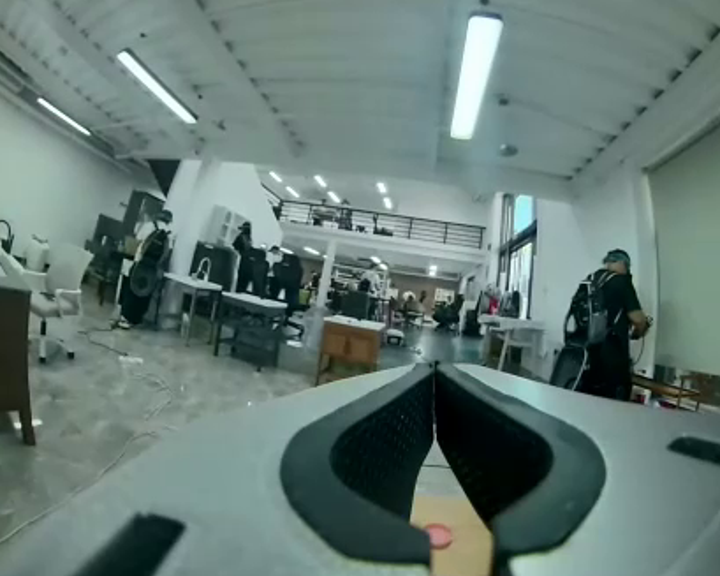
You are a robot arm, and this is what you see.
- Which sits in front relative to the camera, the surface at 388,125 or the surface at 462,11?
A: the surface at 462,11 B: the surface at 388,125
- A
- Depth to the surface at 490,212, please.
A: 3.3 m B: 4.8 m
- B
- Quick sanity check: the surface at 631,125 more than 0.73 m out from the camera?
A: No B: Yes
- B
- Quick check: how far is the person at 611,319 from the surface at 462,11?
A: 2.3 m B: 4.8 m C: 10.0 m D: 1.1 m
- A
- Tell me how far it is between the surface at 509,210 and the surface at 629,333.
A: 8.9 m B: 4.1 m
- B
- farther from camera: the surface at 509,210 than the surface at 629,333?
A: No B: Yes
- B
